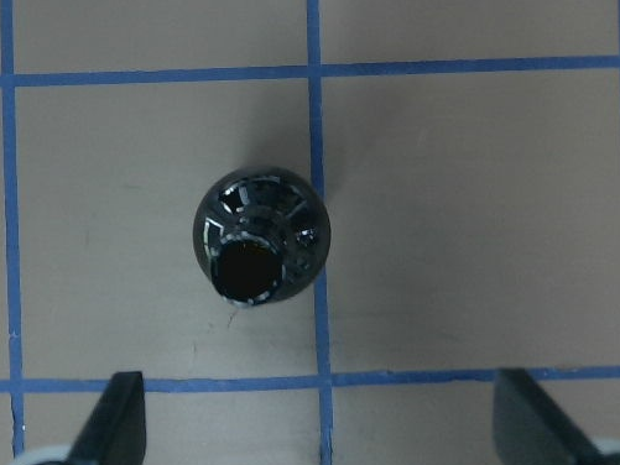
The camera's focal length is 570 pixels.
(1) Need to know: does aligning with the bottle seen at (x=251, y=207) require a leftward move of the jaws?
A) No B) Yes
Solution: B
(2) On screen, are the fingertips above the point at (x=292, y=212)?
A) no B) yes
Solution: A
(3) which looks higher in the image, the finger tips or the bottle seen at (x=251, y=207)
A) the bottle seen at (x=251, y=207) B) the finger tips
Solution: A
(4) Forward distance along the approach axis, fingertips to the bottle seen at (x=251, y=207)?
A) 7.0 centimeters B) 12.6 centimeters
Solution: B
